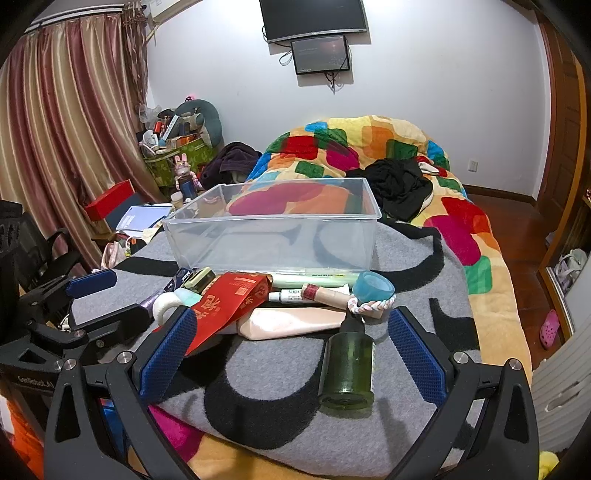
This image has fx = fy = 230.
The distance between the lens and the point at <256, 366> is eighteen centimetres.
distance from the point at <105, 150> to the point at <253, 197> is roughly one hundred eighty-one centimetres
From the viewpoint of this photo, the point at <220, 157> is one hundred eleven centimetres away.
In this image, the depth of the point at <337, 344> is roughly sixteen centimetres.
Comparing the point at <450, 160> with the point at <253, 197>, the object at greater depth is the point at <450, 160>.
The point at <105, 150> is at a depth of one hundred twenty-six centimetres.
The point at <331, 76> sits one hundred thirty-three centimetres from the camera.
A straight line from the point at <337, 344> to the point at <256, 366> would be seven centimetres long.
